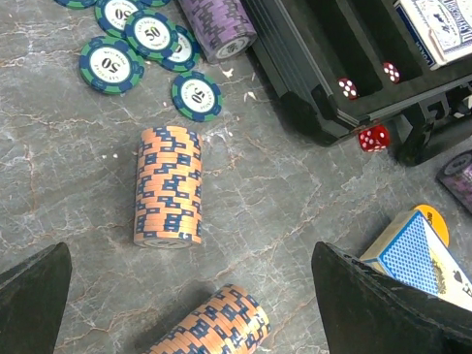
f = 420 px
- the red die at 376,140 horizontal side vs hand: right
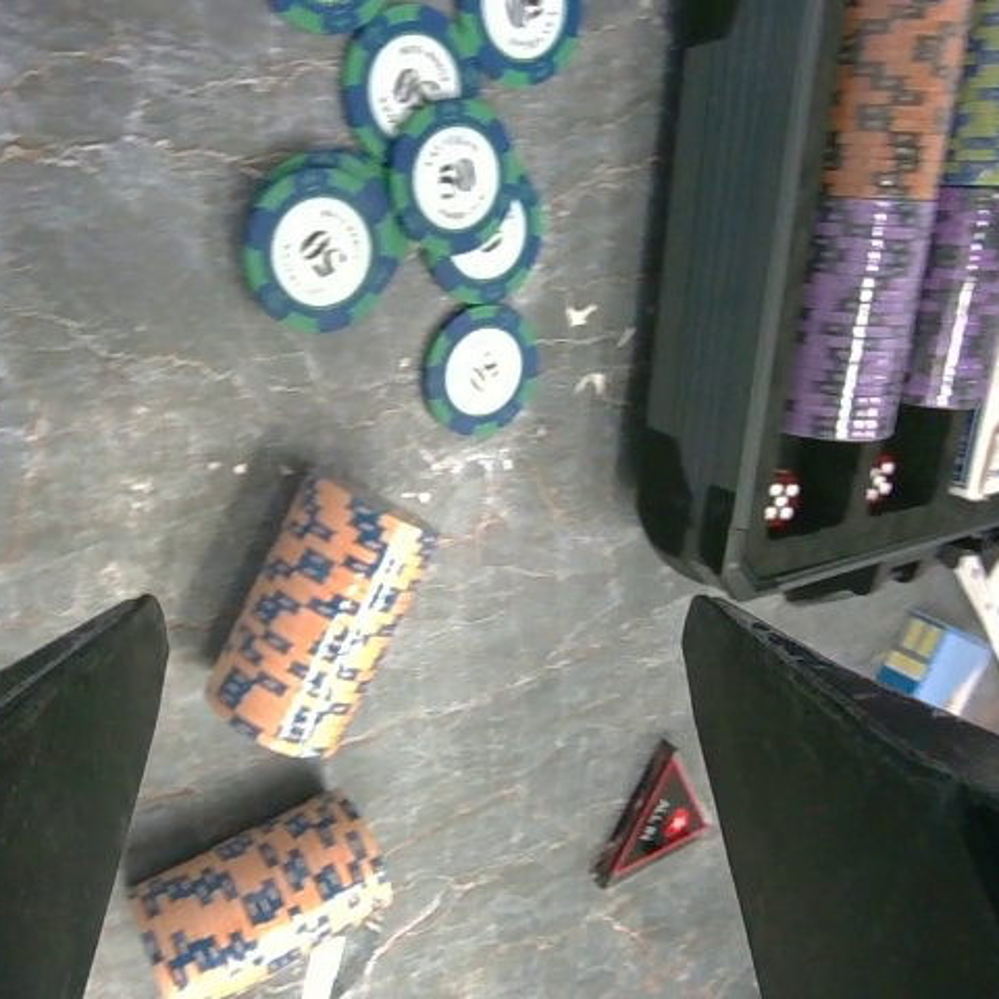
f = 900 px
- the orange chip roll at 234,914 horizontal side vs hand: left
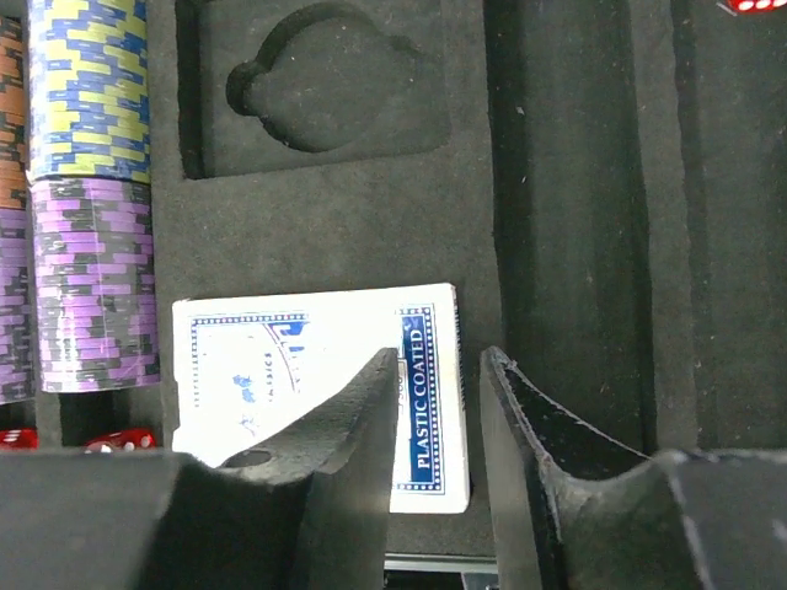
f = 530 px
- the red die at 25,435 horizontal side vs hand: left
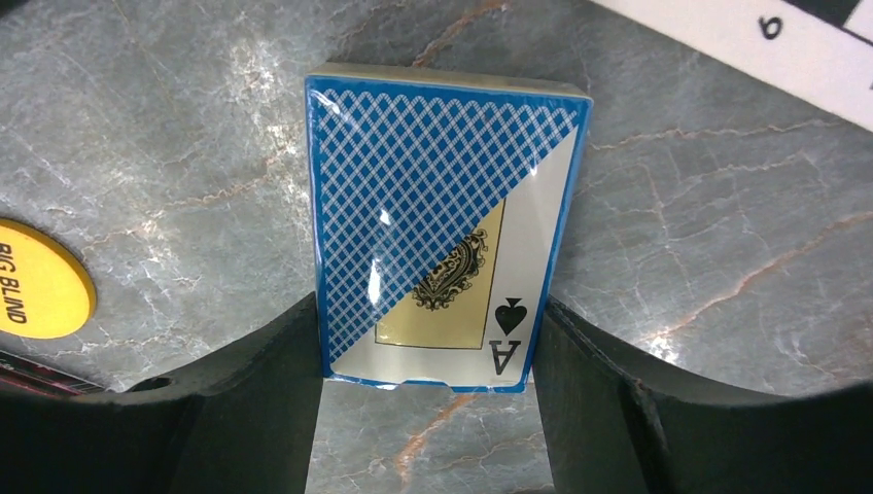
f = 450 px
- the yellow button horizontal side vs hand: left
